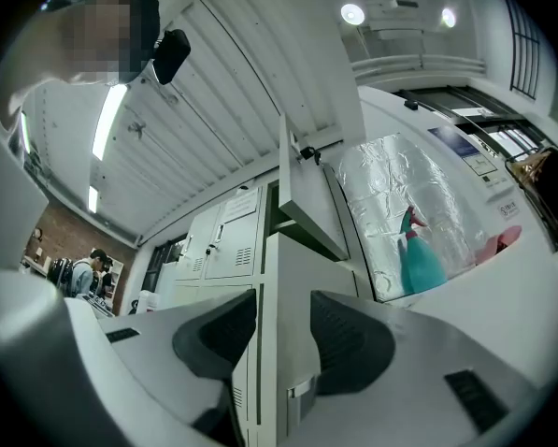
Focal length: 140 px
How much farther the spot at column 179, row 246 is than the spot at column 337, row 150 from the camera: 1.5 m.
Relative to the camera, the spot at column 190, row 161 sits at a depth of 1.7 m.
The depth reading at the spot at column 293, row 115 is 1.3 m.
